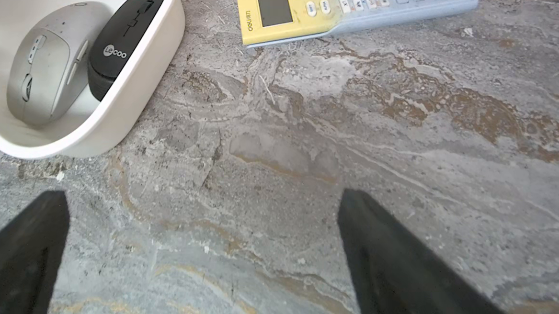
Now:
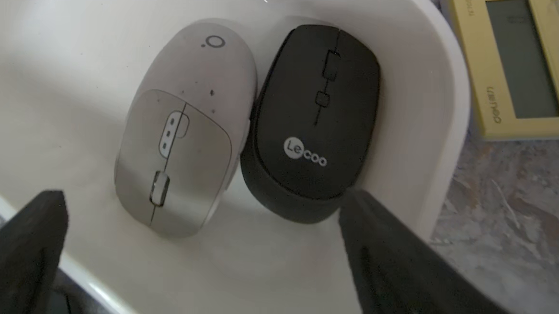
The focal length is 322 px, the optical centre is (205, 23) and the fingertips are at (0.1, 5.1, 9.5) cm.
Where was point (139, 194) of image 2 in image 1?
[16, 98]
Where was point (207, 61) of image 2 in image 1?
[68, 10]
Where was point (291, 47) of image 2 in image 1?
[127, 3]
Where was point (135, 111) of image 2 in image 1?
[21, 45]
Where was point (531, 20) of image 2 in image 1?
out of view
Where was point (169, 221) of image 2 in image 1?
[33, 111]
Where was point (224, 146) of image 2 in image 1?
[64, 51]
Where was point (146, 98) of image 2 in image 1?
[28, 35]
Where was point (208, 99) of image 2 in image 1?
[60, 26]
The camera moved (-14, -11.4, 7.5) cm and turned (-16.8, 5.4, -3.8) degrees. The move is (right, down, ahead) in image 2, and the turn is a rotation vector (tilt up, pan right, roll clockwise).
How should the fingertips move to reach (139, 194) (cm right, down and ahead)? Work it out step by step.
Same point in image 1: (16, 98)
Lens distortion: small
Without the rotation = (16, 98) rotated by (16.8, -5.4, 3.8) degrees = (-25, -10)
Disparity in y = -10 - 194 = -204 px
Pixels from centre = -10 - 23 = -33 px
Depth = (focal length × move down - pixels from centre × move ahead) / disparity = (322 × (-11.4) - (-33) × 7.5) / (-204) = (-3670.8 - (-247.5)) / (-204) = -3423.3 / (-204) = 16.8 cm
Right of the camera ≈ -3.5 cm
Down from the camera ≈ 8.3 cm
Offset = (right, down, depth) - fingertips = (-3.5, 8.3, 16.8) - (0.1, 5.1, 9.5) = (-3.6, 3.2, 7.3) cm
Between the fingers? no
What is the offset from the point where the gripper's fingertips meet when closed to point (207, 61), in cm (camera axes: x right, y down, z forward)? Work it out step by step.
Same point in image 1: (68, 10)
Lens distortion: small
Without the rotation = (68, 10) rotated by (16.8, -5.4, 3.8) degrees = (25, -103)
Disparity in x = 25 - 207 = -182 px
Pixels from centre = 25 - 205 = -180 px
Depth = (focal length × move right - pixels from centre × move ahead) / disparity = (322 × (-14) - (-180) × 7.5) / (-182) = (-4508 - (-1350)) / (-182) = -3158 / (-182) = 17.4 cm
Right of the camera ≈ 0.1 cm
Down from the camera ≈ 1.9 cm
Offset = (right, down, depth) - fingertips = (0.1, 1.9, 17.4) - (0.1, 5.1, 9.5) = (0.0, -3.2, 7.9) cm
Between the fingers? no
